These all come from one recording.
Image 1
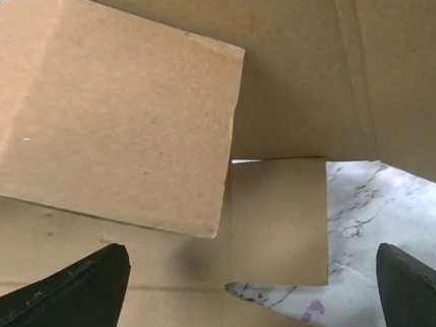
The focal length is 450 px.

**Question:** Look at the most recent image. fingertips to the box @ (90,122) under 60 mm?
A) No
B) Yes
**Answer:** A)

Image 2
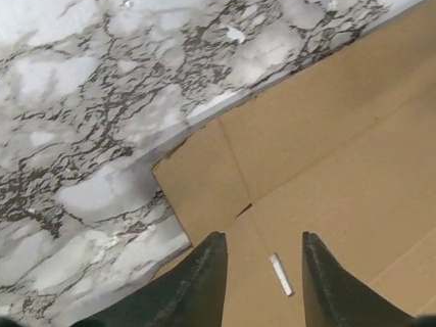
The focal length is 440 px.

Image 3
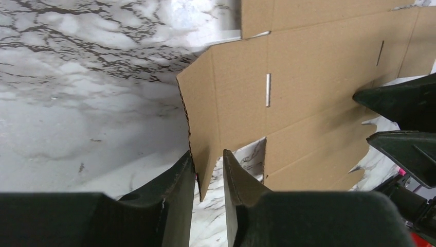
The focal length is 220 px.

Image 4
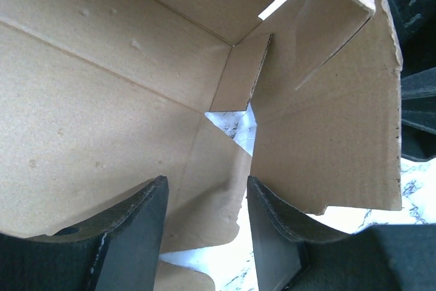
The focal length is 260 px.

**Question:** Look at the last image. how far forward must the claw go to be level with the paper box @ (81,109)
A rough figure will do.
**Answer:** 19 mm

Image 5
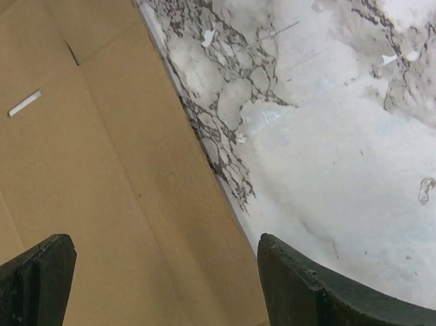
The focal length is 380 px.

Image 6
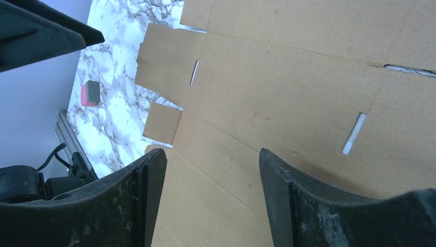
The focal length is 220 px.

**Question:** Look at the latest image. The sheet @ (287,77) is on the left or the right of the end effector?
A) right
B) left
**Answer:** A)

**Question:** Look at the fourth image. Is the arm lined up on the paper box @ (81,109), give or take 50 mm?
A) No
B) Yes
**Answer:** A)

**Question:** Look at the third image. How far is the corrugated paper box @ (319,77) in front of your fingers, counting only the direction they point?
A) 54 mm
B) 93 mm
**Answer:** B)

